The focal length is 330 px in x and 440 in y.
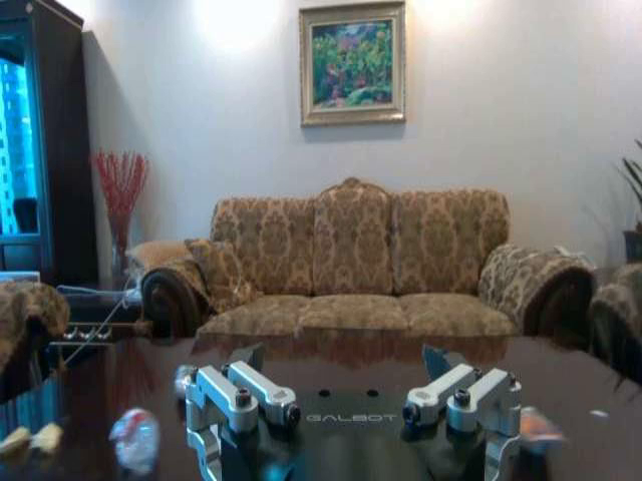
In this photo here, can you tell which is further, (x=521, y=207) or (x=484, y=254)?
(x=521, y=207)

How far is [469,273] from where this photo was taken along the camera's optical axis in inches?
79.57

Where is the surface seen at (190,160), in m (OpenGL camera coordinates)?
(-1.076, 0.505, -2.582)

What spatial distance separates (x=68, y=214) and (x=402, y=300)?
2.512 metres

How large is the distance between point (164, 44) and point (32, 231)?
1430 millimetres

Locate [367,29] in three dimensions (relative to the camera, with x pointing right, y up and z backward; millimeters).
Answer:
(309, 1178, -2357)

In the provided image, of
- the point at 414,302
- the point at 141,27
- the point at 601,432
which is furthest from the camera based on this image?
the point at 141,27

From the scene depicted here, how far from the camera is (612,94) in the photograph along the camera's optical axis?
2226 millimetres

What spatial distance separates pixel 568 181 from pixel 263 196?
2.219 metres

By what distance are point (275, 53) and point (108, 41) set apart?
4.521 ft

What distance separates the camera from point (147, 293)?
5.600 feet

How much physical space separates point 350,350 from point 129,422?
64.4cm

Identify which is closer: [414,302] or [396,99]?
[414,302]

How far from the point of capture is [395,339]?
1154 millimetres

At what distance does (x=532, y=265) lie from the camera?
5.099ft

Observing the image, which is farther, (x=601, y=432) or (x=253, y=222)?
(x=253, y=222)

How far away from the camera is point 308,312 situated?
1722 millimetres

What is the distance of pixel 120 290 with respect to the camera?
2.013 meters

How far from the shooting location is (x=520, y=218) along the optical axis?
2330 mm

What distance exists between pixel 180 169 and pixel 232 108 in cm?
56.2

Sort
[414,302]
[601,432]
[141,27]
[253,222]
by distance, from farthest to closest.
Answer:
[141,27], [253,222], [414,302], [601,432]

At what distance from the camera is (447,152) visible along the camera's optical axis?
2364 mm

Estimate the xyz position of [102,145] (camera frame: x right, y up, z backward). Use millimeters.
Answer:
(-1833, 615, -2655)
